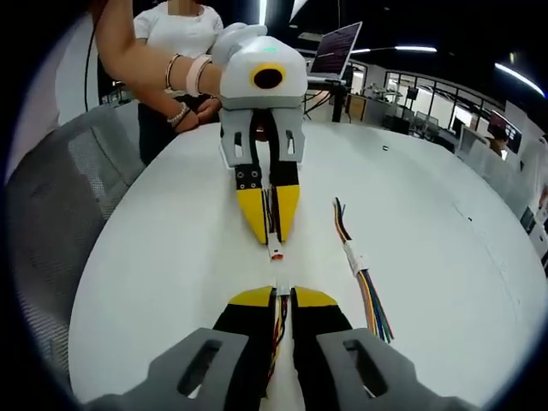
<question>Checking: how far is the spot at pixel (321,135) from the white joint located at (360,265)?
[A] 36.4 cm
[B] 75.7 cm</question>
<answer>A</answer>
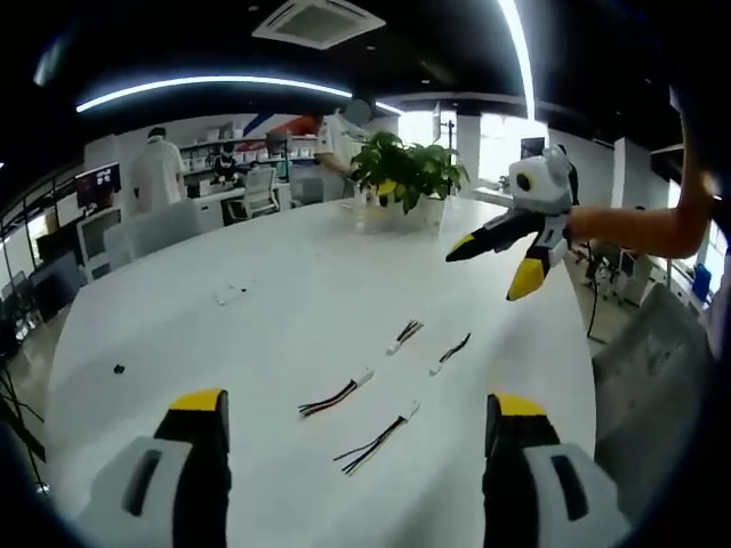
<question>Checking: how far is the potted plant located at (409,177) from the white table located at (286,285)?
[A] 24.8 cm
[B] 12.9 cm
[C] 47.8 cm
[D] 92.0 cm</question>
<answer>C</answer>
